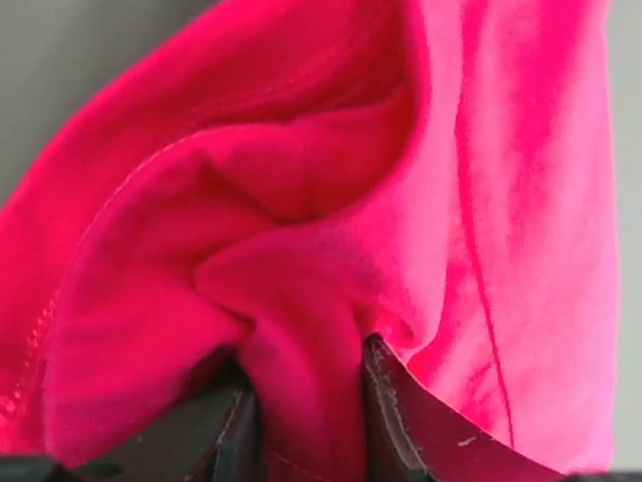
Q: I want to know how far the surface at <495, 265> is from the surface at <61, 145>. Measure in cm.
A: 11.1cm
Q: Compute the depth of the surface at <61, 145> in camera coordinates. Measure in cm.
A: 11.1cm
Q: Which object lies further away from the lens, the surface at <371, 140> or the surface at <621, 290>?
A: the surface at <621, 290>
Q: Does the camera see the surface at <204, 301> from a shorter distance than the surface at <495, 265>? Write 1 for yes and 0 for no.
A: 1
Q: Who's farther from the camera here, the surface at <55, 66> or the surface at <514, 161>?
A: the surface at <514, 161>
